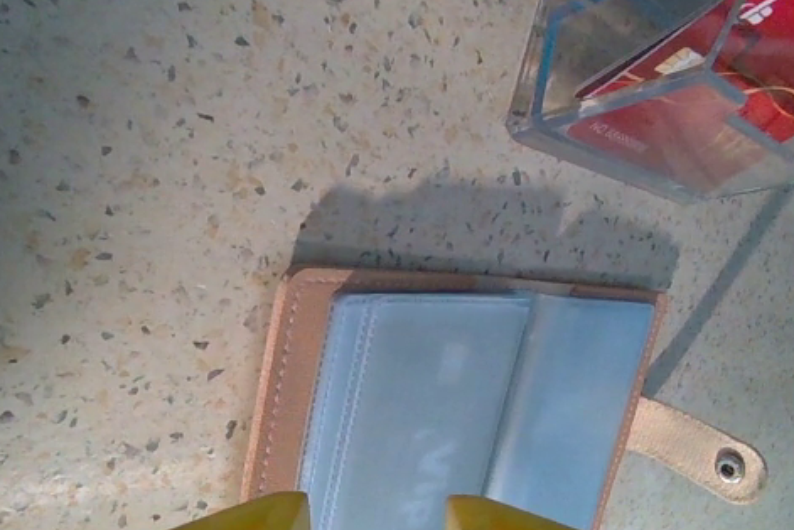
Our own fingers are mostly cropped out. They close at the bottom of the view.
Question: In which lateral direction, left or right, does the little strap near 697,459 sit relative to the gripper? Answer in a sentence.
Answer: Aligning the TCP with the little strap near 697,459 requires a shift to the right.

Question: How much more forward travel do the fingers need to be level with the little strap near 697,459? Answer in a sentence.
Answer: The little strap near 697,459 lies ahead of the gripper tips, along the gripper axis, by 4.5 in.

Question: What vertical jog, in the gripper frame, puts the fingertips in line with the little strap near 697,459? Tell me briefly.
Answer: The gripper should go 3.5 in down.

